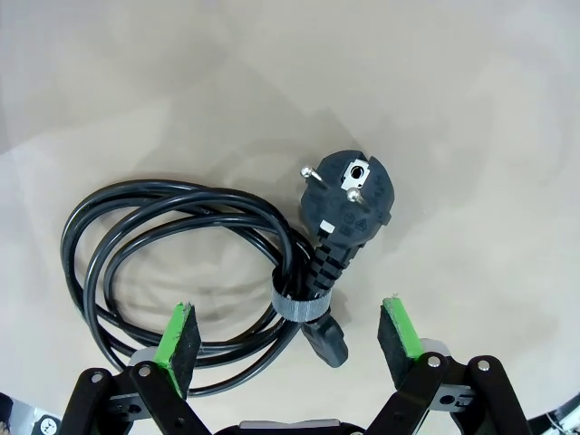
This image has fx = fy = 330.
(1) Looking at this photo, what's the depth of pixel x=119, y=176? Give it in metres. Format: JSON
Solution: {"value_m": 0.140}
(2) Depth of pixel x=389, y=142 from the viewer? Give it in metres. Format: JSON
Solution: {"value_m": 0.137}
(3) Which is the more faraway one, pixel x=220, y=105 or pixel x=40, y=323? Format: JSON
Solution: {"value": "pixel x=40, y=323"}
